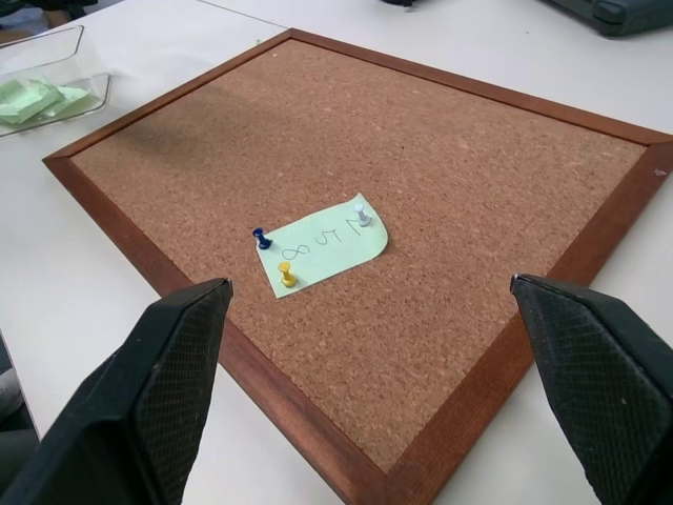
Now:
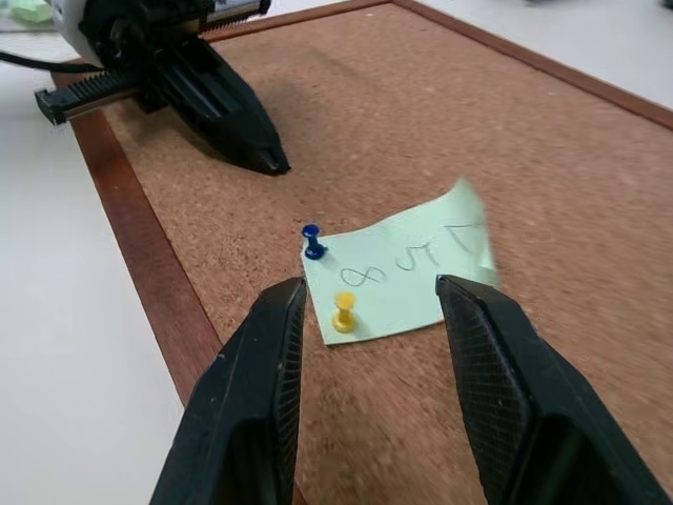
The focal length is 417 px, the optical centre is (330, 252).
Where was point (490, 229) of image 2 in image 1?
[374, 202]
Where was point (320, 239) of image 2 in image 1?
[266, 235]
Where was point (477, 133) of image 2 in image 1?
[363, 136]
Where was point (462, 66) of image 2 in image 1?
[349, 84]
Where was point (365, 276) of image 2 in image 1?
[297, 251]
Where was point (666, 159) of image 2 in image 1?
[490, 124]
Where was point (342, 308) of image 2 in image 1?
[284, 272]
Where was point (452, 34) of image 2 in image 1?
[341, 56]
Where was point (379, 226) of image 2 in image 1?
[302, 218]
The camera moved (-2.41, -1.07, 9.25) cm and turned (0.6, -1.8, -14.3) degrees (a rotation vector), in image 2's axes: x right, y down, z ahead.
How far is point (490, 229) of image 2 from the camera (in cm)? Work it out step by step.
Match in image 1: (374, 202)
Lens distortion: small
Without the rotation = (374, 202) rotated by (-0.6, 1.8, 14.3) degrees = (398, 220)
Shift in x = 398 − 490 = -92 px
Pixels from centre = 398 − 330 = 68 px
Depth = (focal length × move right − pixels from centre × move ahead) ÷ shift = (417 × (-2.41) − 68 × 9.25) ÷ (-92) = (-1004.97 − 629) ÷ (-92) = -1633.97 ÷ (-92) = 17.8 cm
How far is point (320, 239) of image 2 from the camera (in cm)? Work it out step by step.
Match in image 1: (266, 235)
Lens distortion: small
Without the rotation = (266, 235) rotated by (-0.6, 1.8, 14.3) degrees = (285, 226)
Shift in x = 285 − 320 = -35 px
Pixels from centre = 285 − 330 = -45 px
Depth = (focal length × move right − pixels from centre × move ahead) ÷ shift = (417 × (-2.41) − (-45) × 9.25) ÷ (-35) = (-1004.97 − (-416.25)) ÷ (-35) = -588.72 ÷ (-35) = 16.8 cm
